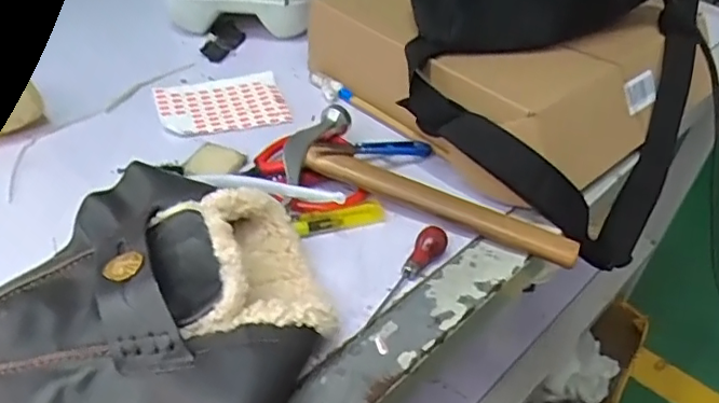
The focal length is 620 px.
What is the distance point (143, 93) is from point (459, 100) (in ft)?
0.984

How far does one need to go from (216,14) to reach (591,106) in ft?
1.311

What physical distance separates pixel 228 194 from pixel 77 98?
33.3 cm

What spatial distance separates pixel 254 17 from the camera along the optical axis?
0.687m

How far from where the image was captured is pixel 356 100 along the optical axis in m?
0.608

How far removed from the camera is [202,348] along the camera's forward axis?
326mm

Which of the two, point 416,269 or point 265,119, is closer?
point 416,269

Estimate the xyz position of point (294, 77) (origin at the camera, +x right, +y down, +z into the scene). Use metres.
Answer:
(-0.068, -0.130, 0.649)

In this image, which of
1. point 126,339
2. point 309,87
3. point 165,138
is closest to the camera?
point 126,339

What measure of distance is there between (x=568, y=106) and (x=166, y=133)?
0.363 meters

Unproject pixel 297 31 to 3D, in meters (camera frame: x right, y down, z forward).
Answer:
(-0.066, -0.181, 0.662)

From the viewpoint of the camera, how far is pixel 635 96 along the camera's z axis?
1.866 ft

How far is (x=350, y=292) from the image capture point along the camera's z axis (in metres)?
0.424

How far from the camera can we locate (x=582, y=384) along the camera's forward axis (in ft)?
3.583

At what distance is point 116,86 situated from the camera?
2.159 ft

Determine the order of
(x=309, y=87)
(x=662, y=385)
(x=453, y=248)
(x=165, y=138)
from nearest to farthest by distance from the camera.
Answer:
(x=453, y=248) → (x=165, y=138) → (x=309, y=87) → (x=662, y=385)

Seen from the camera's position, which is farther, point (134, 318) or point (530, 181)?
point (530, 181)

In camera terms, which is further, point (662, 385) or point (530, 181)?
point (662, 385)

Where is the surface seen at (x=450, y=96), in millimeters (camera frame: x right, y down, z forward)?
(77, -89, 522)

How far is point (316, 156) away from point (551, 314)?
559 mm

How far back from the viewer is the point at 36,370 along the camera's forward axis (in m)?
0.314

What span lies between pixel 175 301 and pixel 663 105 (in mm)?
562

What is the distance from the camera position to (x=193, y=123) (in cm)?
56.3
